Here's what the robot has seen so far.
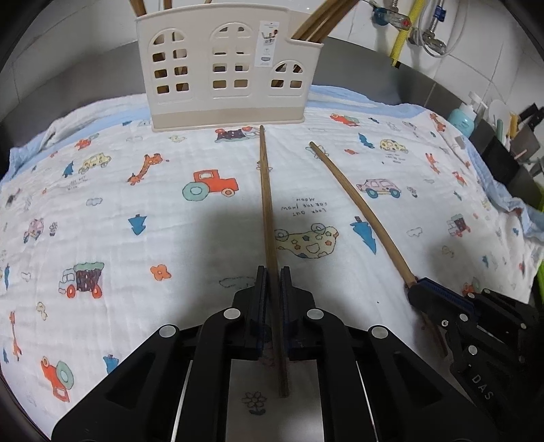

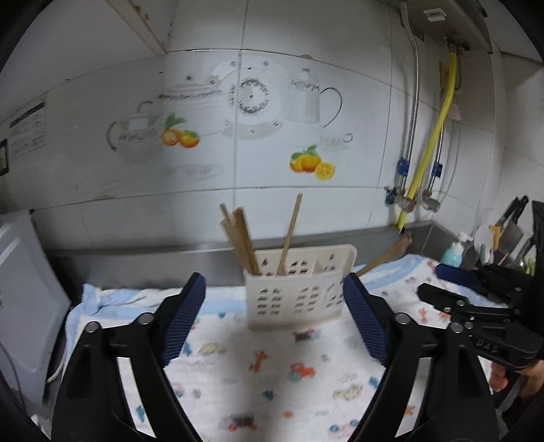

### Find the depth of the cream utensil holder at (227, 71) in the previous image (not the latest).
Somewhere near 166 millimetres.

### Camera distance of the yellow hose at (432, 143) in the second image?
Roughly 375 millimetres.

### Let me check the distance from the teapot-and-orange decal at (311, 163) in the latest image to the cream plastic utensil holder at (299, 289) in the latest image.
I'd say 231 millimetres.

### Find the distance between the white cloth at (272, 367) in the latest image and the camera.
It's about 282 millimetres away.

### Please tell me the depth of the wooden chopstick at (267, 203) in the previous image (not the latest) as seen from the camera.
Approximately 158 millimetres.

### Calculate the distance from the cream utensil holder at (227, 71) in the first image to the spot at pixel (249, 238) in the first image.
About 164 millimetres apart.

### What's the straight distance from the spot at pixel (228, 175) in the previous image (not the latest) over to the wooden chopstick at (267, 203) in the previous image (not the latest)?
I'd say 45 millimetres.

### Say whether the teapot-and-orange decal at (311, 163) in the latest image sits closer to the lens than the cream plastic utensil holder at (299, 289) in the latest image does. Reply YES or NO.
NO

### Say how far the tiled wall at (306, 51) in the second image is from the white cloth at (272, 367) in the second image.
547 millimetres or so.

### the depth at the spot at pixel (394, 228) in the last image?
The camera is 517 millimetres from the spot at pixel (394, 228) in the last image.

